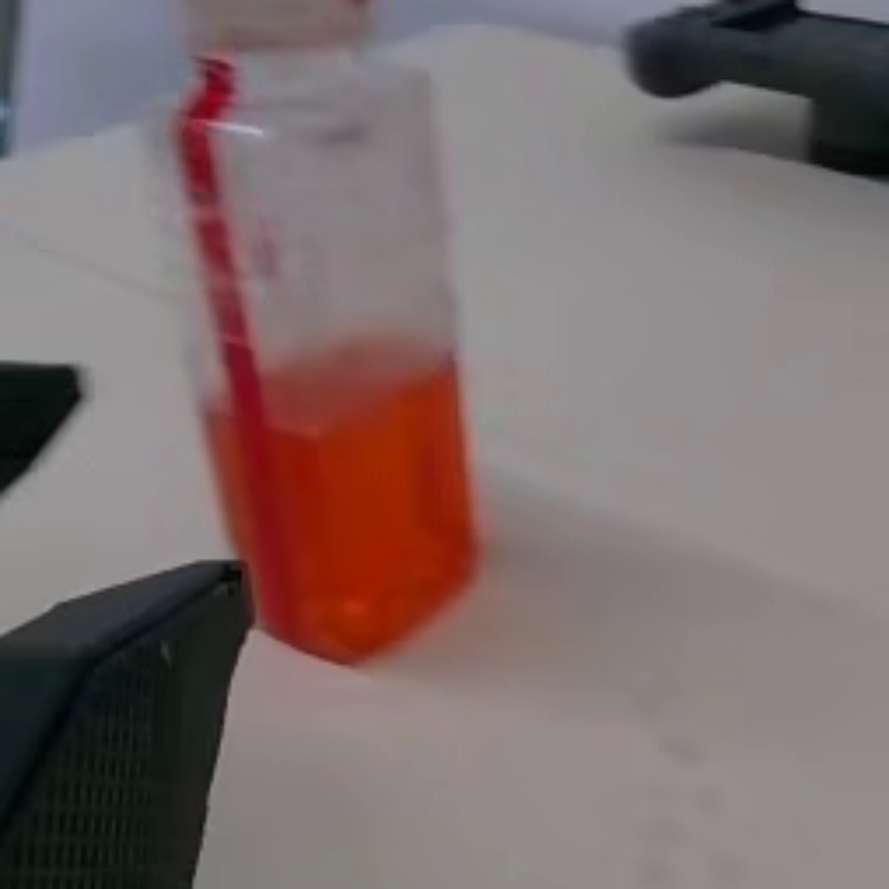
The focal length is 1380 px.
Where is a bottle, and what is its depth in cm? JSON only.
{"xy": [299, 131], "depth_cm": 28.4}
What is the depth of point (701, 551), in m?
0.36
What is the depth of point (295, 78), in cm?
28.8
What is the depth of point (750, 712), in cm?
30.6
